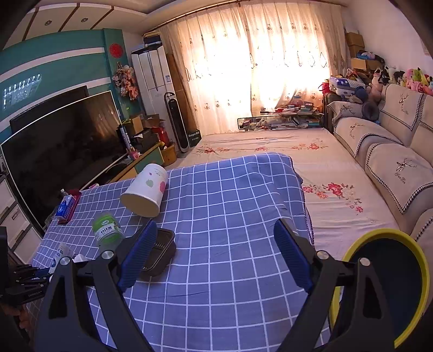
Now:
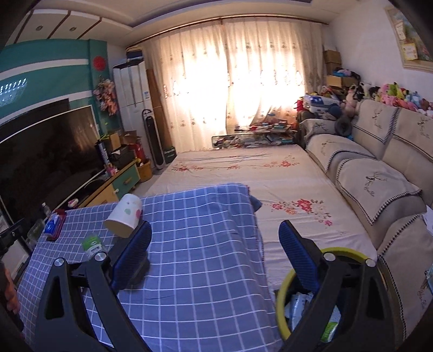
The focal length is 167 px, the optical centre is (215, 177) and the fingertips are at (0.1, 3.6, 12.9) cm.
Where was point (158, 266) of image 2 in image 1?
[187, 251]
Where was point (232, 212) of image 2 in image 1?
[276, 185]
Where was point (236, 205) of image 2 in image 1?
[281, 176]
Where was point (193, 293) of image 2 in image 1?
[235, 287]
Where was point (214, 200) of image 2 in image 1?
[255, 170]
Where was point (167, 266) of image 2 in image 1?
[198, 251]
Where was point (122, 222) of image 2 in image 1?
[142, 196]
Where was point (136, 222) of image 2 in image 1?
[160, 197]
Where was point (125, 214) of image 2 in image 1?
[147, 187]
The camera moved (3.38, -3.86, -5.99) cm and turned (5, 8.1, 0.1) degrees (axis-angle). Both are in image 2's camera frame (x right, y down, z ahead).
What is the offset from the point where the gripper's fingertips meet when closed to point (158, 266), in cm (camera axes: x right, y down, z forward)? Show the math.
In image 1: (187, 251)
Lens distortion: too large to triangulate
Estimated depth ≈ 25.3 cm
Right of the camera ≈ -10.0 cm
Down from the camera ≈ 15.9 cm
Offset = (right, down, depth) − fingertips = (-10.0, 15.9, 25.3) − (0.1, 3.6, 12.9) = (-10.1, 12.3, 12.4) cm
Is that point where the fingertips would close? no
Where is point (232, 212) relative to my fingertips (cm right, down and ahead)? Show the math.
In image 1: (276, 185)
Lens distortion: too large to triangulate
Estimated depth ≈ 36.7 cm
Right of the camera ≈ 3.7 cm
Down from the camera ≈ 8.0 cm
Offset = (right, down, depth) − fingertips = (3.7, 8.0, 36.7) − (0.1, 3.6, 12.9) = (3.6, 4.4, 23.8) cm
Is that point where the fingertips would close? no
